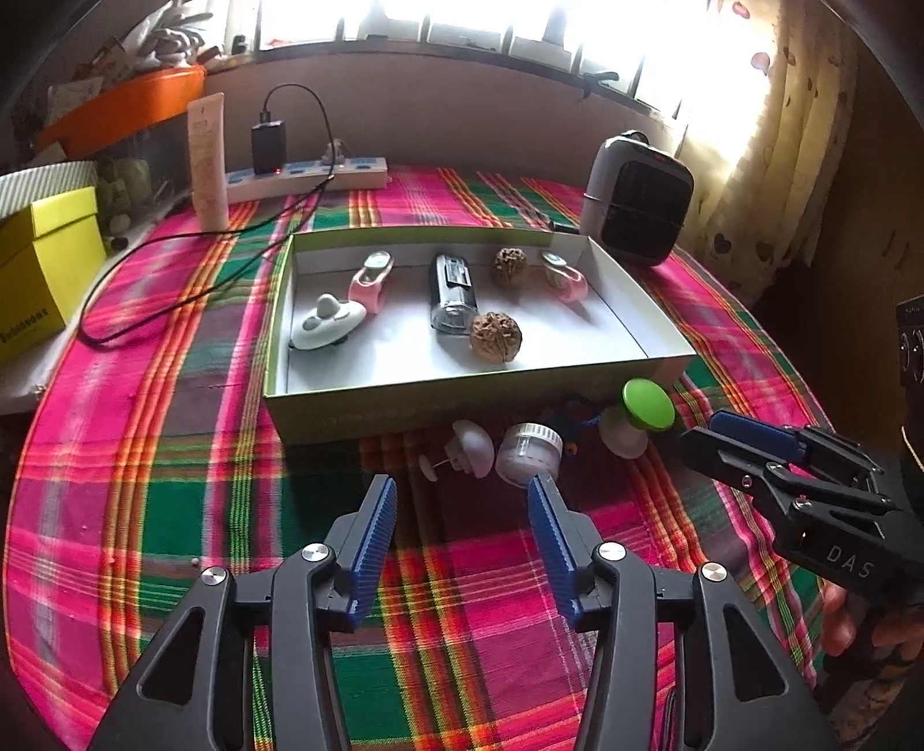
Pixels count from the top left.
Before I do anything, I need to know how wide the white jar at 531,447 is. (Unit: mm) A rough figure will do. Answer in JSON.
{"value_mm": 26}
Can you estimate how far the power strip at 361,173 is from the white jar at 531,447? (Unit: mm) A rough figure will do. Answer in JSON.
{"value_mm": 379}
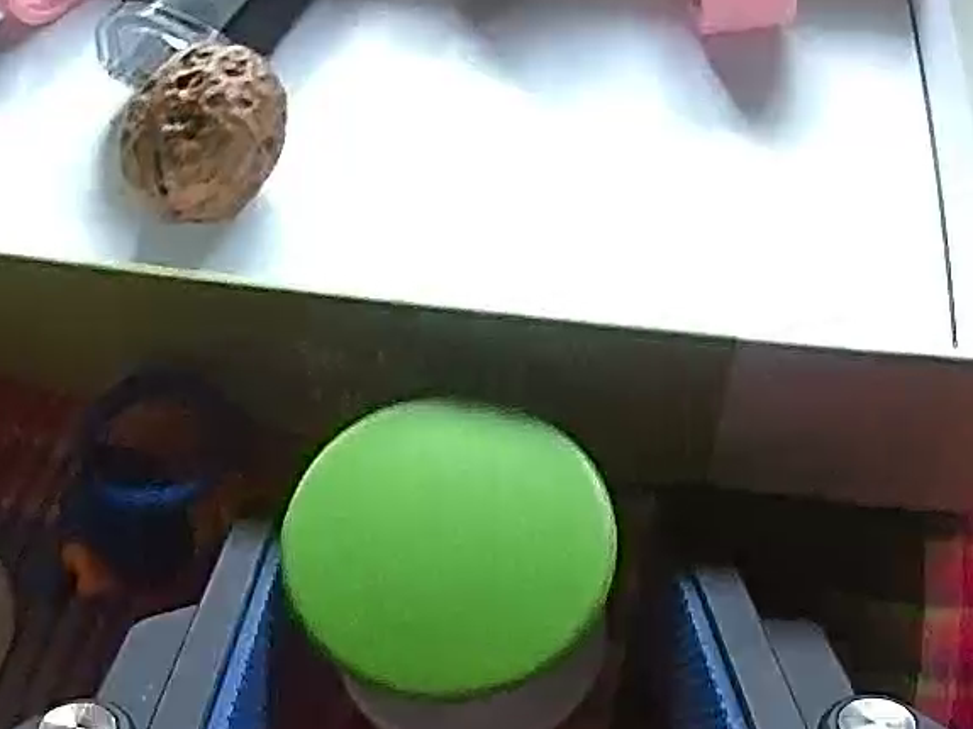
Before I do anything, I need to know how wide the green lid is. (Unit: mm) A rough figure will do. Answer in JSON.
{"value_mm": 33}
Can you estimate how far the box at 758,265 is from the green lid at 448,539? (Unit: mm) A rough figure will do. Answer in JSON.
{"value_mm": 76}
